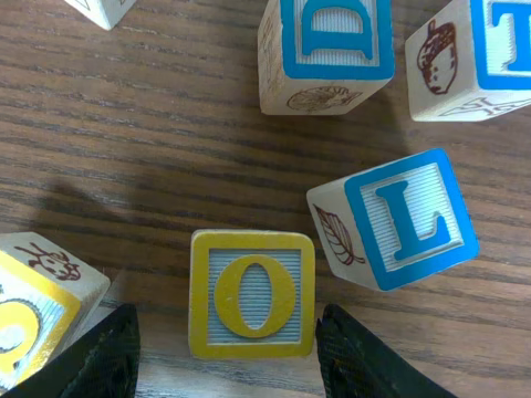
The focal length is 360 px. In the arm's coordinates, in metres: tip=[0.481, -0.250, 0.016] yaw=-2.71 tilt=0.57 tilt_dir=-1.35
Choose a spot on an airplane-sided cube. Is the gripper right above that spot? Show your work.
Airplane-sided cube: pixel (251, 280)
Spot straight below the gripper: (222, 326)
Offset right in the image ~ 0.005 m
Offset up in the image ~ 0.013 m
Image right, in the arm's axes = (cos(yaw), sin(yaw)) = (cos(-2.71), sin(-2.71)) = (-0.908, -0.418)
Image up, in the arm's axes = (-sin(yaw), cos(yaw)) = (0.418, -0.908)
Move = offset right * image right + offset up * image up = 0.005 * (-0.908, -0.418) + 0.013 * (0.418, -0.908) = (0.001, -0.014) m
New position = tip + move = (0.481, -0.250) + (0.001, -0.014) = (0.482, -0.264) m
Length of the move = sqrt(0.001**2 + (-0.014)**2) = 0.014 m
Lined up (within 0.02 m)? 0.014 < 0.02, so yes
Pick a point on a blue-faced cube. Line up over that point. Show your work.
Blue-faced cube: pixel (389, 211)
Spot straight below the gripper: (222, 326)
Offset right in the image ~ 0.040 m
Offset up in the image ~ 0.030 m
Image right, in the arm's axes = (cos(yaw), sin(yaw)) = (cos(-2.71), sin(-2.71)) = (-0.908, -0.418)
Image up, in the arm's axes = (-sin(yaw), cos(yaw)) = (0.418, -0.908)
Move = offset right * image right + offset up * image up = 0.040 * (-0.908, -0.418) + 0.030 * (0.418, -0.908) = (-0.024, -0.044) m
New position = tip + move = (0.481, -0.250) + (-0.024, -0.044) = (0.457, -0.294) m
Length of the move = sqrt((-0.024)**2 + (-0.044)**2) = 0.050 m
Lined up to begin with (within 0.02 m)? 0.050 >= 0.02, so no
